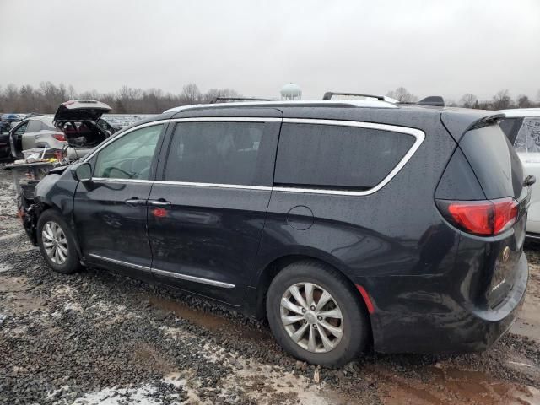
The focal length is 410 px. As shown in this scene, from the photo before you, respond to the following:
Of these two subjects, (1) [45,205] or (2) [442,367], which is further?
(1) [45,205]

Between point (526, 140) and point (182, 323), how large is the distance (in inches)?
178

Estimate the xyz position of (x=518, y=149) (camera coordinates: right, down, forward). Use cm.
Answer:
(302, -64, 501)

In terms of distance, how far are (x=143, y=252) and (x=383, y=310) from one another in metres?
2.12

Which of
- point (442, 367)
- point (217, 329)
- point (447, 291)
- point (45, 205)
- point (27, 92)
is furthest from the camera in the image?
point (27, 92)

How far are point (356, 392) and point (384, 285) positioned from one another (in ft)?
2.49

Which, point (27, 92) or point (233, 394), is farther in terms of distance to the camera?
point (27, 92)

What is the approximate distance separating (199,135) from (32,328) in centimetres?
215

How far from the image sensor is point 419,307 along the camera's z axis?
2381 mm

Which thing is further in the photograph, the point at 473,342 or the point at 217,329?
the point at 217,329

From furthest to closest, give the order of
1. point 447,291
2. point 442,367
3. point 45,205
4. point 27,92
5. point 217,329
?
1. point 27,92
2. point 45,205
3. point 217,329
4. point 442,367
5. point 447,291

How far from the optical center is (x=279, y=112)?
297 centimetres

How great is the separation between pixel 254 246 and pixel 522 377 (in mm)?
1998

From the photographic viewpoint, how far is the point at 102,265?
405 cm

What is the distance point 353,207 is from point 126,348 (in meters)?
2.04

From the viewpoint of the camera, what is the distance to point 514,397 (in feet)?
8.41

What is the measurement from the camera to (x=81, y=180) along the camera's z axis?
407 cm

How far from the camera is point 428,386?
2.68 metres

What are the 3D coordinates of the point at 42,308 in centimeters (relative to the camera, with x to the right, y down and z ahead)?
(-213, 99, 386)

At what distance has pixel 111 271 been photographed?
4.02 m

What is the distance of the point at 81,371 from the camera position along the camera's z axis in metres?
2.86

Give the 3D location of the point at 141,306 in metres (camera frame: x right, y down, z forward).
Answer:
(-1.20, 0.97, 3.84)

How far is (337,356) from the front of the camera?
2.72 m
